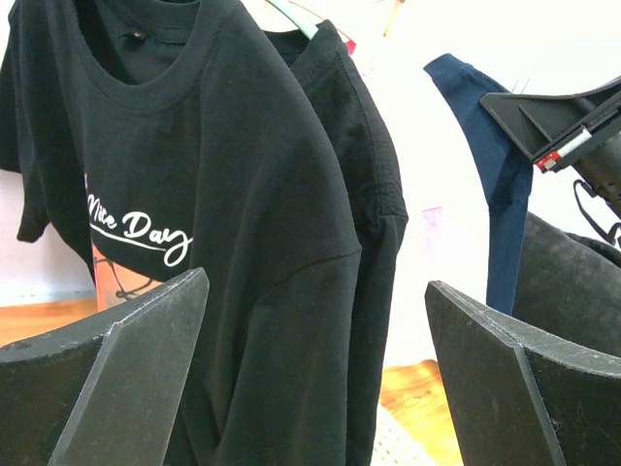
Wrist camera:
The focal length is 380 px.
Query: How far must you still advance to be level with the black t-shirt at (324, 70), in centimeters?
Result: Approximately 15.0cm.
